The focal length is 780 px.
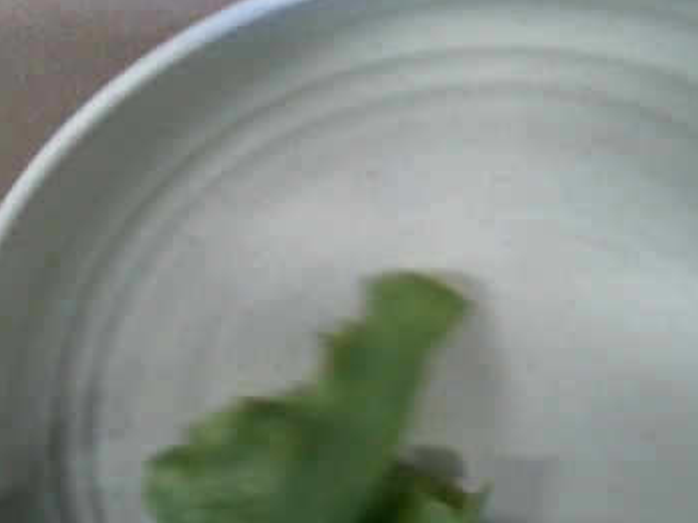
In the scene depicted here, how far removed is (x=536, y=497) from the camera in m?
0.150

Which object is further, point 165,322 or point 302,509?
point 165,322

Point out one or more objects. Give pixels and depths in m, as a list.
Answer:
- green lettuce [296,513]: 0.121 m
- beige plate [680,355]: 0.139 m

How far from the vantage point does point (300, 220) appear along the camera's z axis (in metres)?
0.137

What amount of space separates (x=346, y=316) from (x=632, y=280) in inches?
1.97

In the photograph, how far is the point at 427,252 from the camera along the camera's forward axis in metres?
0.138

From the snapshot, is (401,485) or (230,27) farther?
(401,485)

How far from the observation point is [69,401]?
0.478 ft

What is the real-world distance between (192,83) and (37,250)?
39 mm

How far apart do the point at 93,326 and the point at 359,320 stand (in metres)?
0.049

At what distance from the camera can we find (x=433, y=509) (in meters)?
0.128

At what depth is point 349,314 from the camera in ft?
0.466

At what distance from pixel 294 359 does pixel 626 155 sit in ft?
0.220

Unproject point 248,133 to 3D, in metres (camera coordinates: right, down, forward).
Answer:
(-0.016, -0.020, 0.129)

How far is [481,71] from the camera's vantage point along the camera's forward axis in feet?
0.403

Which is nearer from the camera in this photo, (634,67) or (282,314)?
(634,67)

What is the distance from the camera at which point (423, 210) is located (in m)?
0.135

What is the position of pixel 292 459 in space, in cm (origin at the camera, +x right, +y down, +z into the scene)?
(-0.9, 3.2, 12.4)
